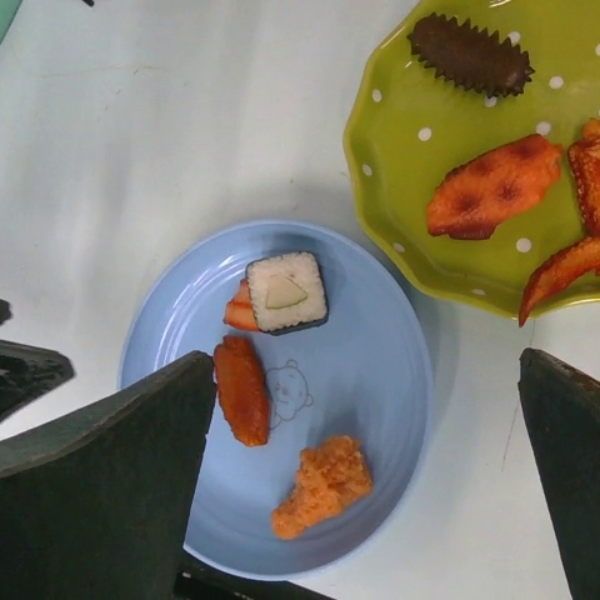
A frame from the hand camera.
**Question:** As the camera sees it, on which side, right or left, is the sushi roll free to be touched without a sideways swipe also catching the chicken wing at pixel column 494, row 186?
**Answer:** left

**Question:** If the chicken wing were nudged slightly to the left in the image, would the gap between it and the sushi roll in the photo shrink?
**Answer:** yes

